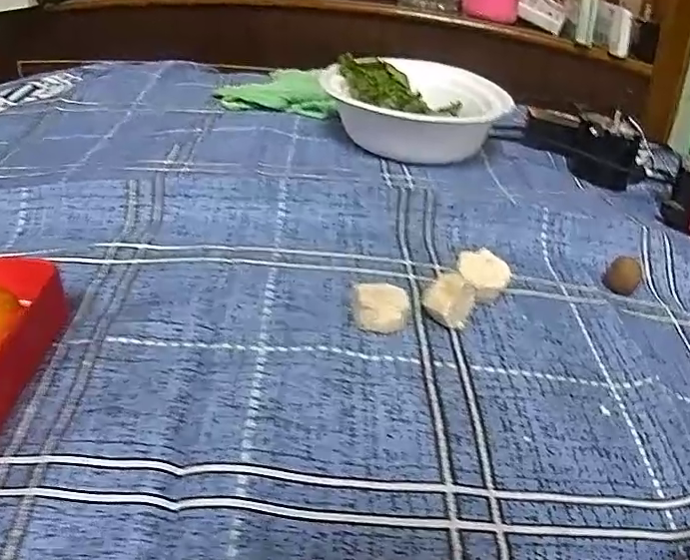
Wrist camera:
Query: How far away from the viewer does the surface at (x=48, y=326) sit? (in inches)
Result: 9.4 in.
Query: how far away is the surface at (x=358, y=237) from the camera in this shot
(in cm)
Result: 34.9 cm.
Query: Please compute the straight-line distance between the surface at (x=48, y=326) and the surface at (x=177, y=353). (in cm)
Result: 5.8 cm.
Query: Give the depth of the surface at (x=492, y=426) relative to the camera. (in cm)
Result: 22.5 cm.
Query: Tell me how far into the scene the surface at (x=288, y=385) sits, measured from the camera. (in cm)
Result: 23.1 cm.
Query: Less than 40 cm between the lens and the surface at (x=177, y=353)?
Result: Yes.
